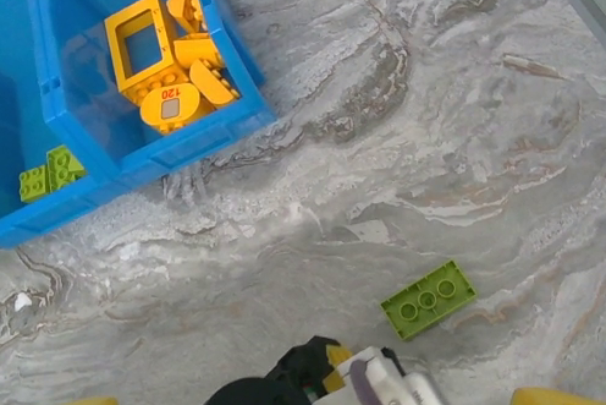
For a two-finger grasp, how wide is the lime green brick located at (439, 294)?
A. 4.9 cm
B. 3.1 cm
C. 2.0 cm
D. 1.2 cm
B. 3.1 cm
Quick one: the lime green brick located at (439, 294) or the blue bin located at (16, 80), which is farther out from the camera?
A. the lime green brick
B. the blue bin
B. the blue bin
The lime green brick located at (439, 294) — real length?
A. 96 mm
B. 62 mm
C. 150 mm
B. 62 mm
